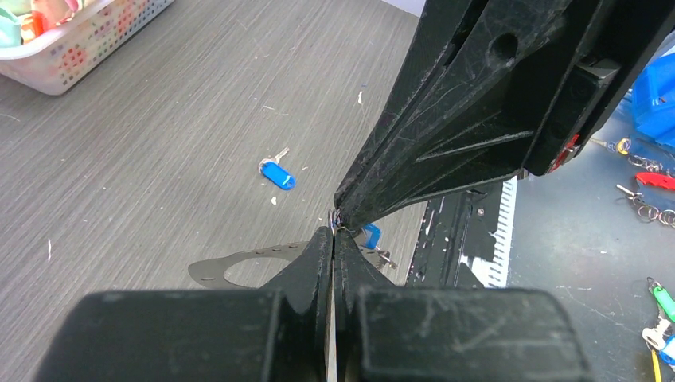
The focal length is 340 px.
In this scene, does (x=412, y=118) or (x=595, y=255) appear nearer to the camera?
(x=412, y=118)

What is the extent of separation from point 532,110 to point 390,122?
52 mm

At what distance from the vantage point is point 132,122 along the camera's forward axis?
1.480 feet

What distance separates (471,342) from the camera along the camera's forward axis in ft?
0.103

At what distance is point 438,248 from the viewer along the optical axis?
45.5 cm

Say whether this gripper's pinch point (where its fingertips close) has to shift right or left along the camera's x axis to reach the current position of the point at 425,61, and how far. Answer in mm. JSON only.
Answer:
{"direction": "right", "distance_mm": 32}

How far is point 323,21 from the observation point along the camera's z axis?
0.632m

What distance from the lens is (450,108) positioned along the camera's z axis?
0.109 meters

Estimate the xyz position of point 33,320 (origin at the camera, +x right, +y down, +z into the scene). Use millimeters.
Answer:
(-292, 122, 327)

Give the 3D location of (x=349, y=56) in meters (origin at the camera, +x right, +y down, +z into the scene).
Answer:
(0.022, -0.240, 0.601)

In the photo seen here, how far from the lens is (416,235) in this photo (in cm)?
45.8

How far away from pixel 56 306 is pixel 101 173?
0.154 m

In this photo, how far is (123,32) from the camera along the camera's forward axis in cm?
48.5

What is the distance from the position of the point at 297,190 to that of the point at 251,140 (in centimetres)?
9.8

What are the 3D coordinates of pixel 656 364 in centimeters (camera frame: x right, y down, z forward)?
(40.3, 21.6, 43.2)

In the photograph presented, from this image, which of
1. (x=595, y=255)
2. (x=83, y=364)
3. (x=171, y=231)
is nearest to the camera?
(x=83, y=364)

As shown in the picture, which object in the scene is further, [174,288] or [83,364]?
[174,288]

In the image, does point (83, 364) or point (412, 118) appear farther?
point (412, 118)

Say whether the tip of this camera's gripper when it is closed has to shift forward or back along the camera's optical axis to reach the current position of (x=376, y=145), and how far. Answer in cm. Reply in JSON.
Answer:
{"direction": "back", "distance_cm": 2.2}

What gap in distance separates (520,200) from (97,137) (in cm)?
59.6

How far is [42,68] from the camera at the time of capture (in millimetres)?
386

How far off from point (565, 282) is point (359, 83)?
1.396 ft

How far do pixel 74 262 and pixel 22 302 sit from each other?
2.07 inches

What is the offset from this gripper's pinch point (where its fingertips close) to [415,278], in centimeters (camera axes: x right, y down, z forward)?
(10.0, 8.8, 27.9)

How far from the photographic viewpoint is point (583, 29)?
9.8 centimetres

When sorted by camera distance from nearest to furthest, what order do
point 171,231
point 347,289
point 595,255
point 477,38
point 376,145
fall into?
point 347,289 → point 477,38 → point 376,145 → point 171,231 → point 595,255

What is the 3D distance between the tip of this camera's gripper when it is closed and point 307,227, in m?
0.286
